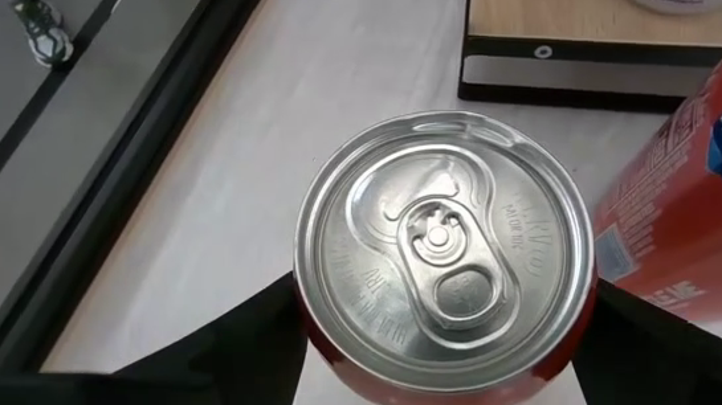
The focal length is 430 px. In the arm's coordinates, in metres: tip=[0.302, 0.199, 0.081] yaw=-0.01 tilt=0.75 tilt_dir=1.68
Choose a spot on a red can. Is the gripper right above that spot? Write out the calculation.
Red can: pixel (447, 278)
Where the gripper would land: (424, 288)
Error right in the picture: about 0.005 m
Error up in the picture: about -0.005 m, after correcting for the viewing angle (in raw pixels, the point is above the landing spot)
Picture right, in the arm's axes = (cos(yaw), sin(yaw)) = (cos(-0.01), sin(-0.01)) = (1.000, -0.010)
Picture up, in the arm's axes = (-sin(yaw), cos(yaw)) = (0.010, 1.000)
Move = error right * picture right + error up * picture up = 0.005 * (1.000, -0.010) + (-0.005) * (0.010, 1.000) = (0.005, -0.005) m
Target = tip + move = (0.302, 0.199) + (0.005, -0.005) = (0.307, 0.194) m
Distance to move = sqrt(0.005^2 + (-0.005)^2) = 0.007 m
Lined up (within 0.02 m)? 0.007 < 0.02, so yes
